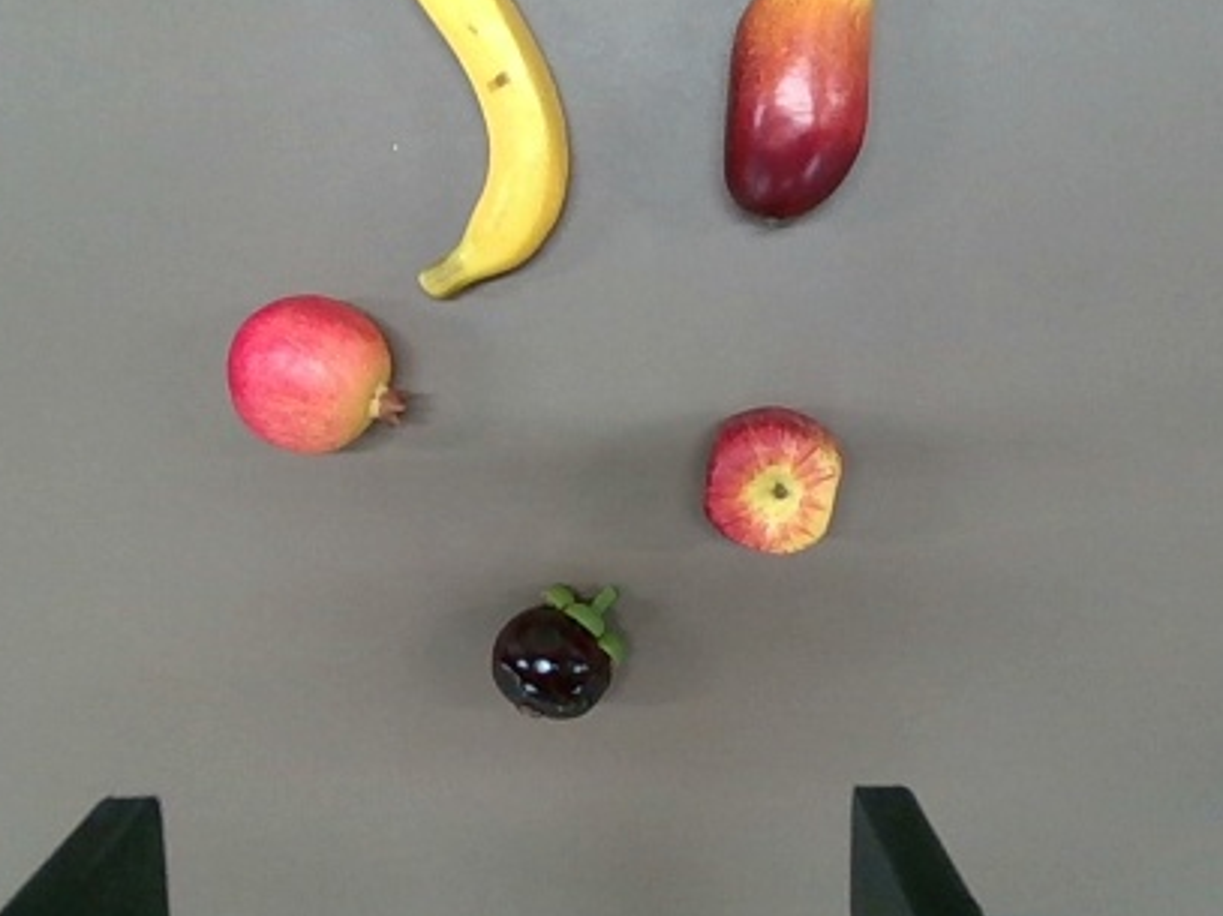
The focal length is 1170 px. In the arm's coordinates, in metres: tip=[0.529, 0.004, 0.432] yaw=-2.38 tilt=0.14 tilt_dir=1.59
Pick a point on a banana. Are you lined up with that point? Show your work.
Banana: pixel (497, 97)
Where the gripper would land: (649, 339)
Offset right in the picture ~ -0.068 m
Offset up in the picture ~ 0.120 m
Picture right, in the arm's axes = (cos(yaw), sin(yaw)) = (cos(-2.38), sin(-2.38)) = (-0.724, -0.690)
Picture up, in the arm's axes = (-sin(yaw), cos(yaw)) = (0.690, -0.724)
Move = offset right * picture right + offset up * picture up = -0.068 * (-0.724, -0.690) + 0.120 * (0.690, -0.724) = (0.132, -0.040) m
Target = tip + move = (0.529, 0.004) + (0.132, -0.040) = (0.661, -0.036) m
Distance to move = sqrt(0.132**2 + (-0.040)**2) = 0.138 m
Lined up (within 0.02 m)? 0.138 >= 0.02, so no
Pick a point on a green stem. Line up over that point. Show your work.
Green stem: pixel (590, 614)
Where the gripper would land: (649, 339)
Offset right in the picture ~ -0.029 m
Offset up in the picture ~ -0.137 m
Picture right, in the arm's axes = (cos(yaw), sin(yaw)) = (cos(-2.38), sin(-2.38)) = (-0.724, -0.690)
Picture up, in the arm's axes = (-sin(yaw), cos(yaw)) = (0.690, -0.724)
Move = offset right * picture right + offset up * picture up = -0.029 * (-0.724, -0.690) + (-0.137) * (0.690, -0.724) = (-0.074, 0.119) m
Target = tip + move = (0.529, 0.004) + (-0.074, 0.119) = (0.455, 0.123) m
Distance to move = sqrt((-0.074)**2 + 0.119**2) = 0.140 m
Lined up before moving (within 0.02 m)? 0.140 >= 0.02, so no
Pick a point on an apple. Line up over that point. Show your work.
Apple: pixel (776, 485)
Where the gripper would land: (649, 339)
Offset right in the picture ~ 0.062 m
Offset up in the picture ~ -0.059 m
Picture right, in the arm's axes = (cos(yaw), sin(yaw)) = (cos(-2.38), sin(-2.38)) = (-0.724, -0.690)
Picture up, in the arm's axes = (-sin(yaw), cos(yaw)) = (0.690, -0.724)
Move = offset right * picture right + offset up * picture up = 0.062 * (-0.724, -0.690) + (-0.059) * (0.690, -0.724) = (-0.086, 0.000) m
Target = tip + move = (0.529, 0.004) + (-0.086, 0.000) = (0.443, 0.004) m
Distance to move = sqrt((-0.086)**2 + 0.000**2) = 0.086 m
Lined up before moving (within 0.02 m)? 0.086 >= 0.02, so no
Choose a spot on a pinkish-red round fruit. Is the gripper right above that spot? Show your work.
Pinkish-red round fruit: pixel (314, 376)
Where the gripper would land: (649, 339)
Offset right in the picture ~ -0.153 m
Offset up in the picture ~ -0.006 m
Picture right, in the arm's axes = (cos(yaw), sin(yaw)) = (cos(-2.38), sin(-2.38)) = (-0.724, -0.690)
Picture up, in the arm's axes = (-sin(yaw), cos(yaw)) = (0.690, -0.724)
Move = offset right * picture right + offset up * picture up = -0.153 * (-0.724, -0.690) + (-0.006) * (0.690, -0.724) = (0.107, 0.110) m
Target = tip + move = (0.529, 0.004) + (0.107, 0.110) = (0.636, 0.114) m
Distance to move = sqrt(0.107**2 + 0.110**2) = 0.153 m
Lined up (within 0.02 m)? 0.153 >= 0.02, so no
